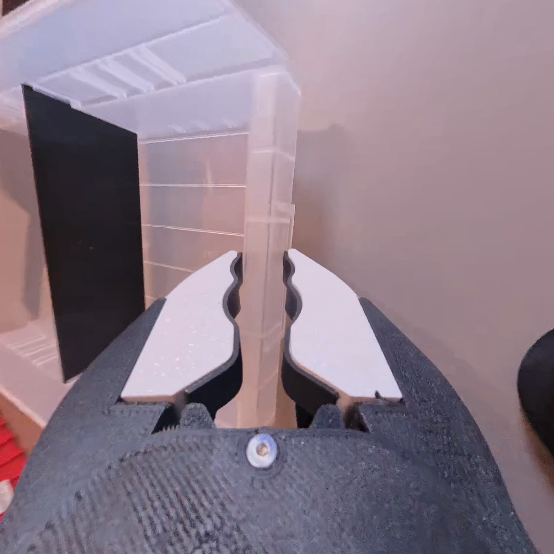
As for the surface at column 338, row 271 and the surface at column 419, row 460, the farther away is the surface at column 338, row 271.
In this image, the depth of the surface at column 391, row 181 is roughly 15 centimeters.
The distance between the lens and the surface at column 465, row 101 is 13 centimeters.
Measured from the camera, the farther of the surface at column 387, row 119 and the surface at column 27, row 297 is the surface at column 27, row 297.
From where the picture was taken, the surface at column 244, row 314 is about 14 centimeters away.
